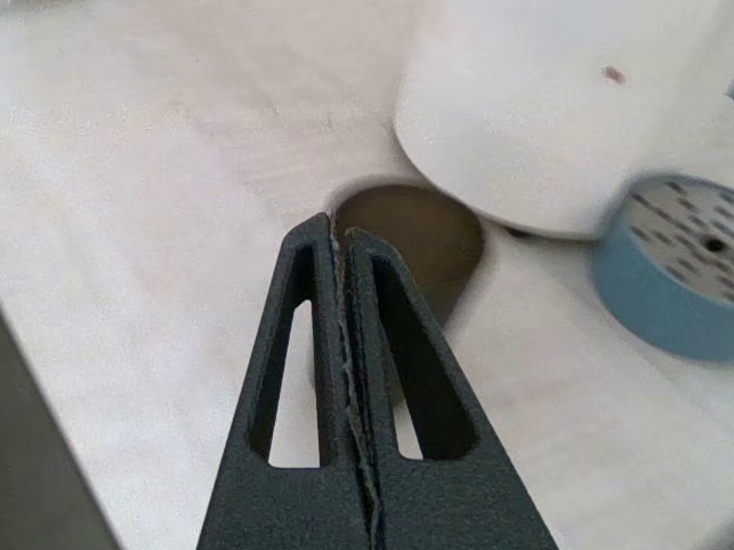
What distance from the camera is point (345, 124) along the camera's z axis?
621 millimetres

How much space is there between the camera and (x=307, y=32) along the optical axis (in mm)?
723

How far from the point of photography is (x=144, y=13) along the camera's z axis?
70.9 cm

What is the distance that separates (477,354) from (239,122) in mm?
279

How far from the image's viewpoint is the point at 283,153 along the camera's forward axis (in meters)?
0.580

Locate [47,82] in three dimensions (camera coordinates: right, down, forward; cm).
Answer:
(-27.3, -16.5, 59.7)

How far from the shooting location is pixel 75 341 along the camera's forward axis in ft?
1.362

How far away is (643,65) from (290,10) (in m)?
0.418

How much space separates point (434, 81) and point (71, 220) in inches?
10.48

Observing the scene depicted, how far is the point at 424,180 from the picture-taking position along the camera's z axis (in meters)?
0.584

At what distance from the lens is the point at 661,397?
48.0cm

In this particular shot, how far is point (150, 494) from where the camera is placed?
0.358 meters

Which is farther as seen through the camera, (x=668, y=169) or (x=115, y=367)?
(x=668, y=169)

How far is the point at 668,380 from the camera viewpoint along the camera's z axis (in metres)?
0.491

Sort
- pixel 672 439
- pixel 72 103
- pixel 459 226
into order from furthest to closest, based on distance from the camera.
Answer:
pixel 72 103 → pixel 672 439 → pixel 459 226

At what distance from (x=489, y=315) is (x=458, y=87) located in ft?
0.494

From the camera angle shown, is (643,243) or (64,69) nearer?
(643,243)

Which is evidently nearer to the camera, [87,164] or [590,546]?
[590,546]

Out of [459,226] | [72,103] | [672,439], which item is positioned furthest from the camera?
[72,103]

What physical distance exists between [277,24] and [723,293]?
474mm

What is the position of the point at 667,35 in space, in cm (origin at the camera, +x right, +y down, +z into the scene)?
(16.1, -13.1, 42.6)

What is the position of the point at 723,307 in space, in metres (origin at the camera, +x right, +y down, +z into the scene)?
(0.204, 0.018, 0.460)

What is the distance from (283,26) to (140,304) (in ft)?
1.273
